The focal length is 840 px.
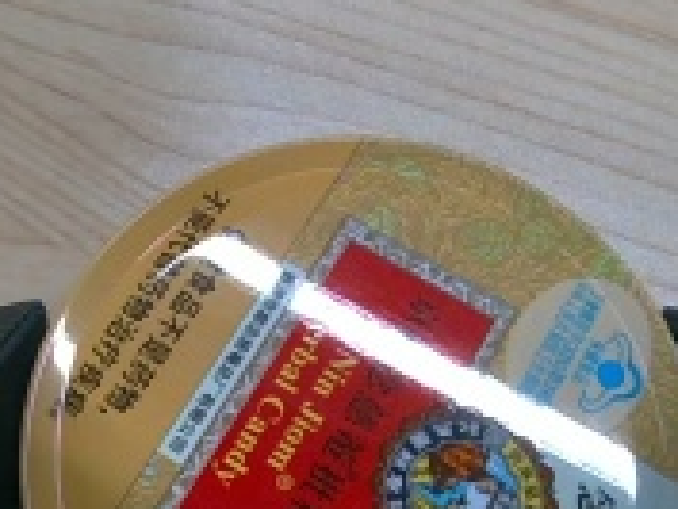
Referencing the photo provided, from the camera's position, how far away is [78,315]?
0.260 ft

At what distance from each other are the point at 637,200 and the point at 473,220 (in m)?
0.06

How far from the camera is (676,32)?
0.468ft

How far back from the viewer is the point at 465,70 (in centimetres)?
13.8

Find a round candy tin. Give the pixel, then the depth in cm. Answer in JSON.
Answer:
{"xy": [369, 468], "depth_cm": 7.6}

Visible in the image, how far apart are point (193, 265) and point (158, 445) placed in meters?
0.02

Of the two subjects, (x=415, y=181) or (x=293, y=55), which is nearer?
(x=415, y=181)

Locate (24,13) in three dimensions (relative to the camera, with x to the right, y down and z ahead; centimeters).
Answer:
(-5.2, -4.0, 13.8)

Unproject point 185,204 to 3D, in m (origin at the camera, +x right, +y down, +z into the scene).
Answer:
(-0.015, -0.005, 0.083)

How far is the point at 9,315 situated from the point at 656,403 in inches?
2.65

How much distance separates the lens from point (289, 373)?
0.08 meters

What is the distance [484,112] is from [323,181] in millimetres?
58

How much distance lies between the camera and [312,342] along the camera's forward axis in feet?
0.26

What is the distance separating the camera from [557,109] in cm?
13.6

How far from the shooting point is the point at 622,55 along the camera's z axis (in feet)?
0.46

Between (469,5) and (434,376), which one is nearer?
(434,376)

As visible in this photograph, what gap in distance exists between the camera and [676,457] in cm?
7.9
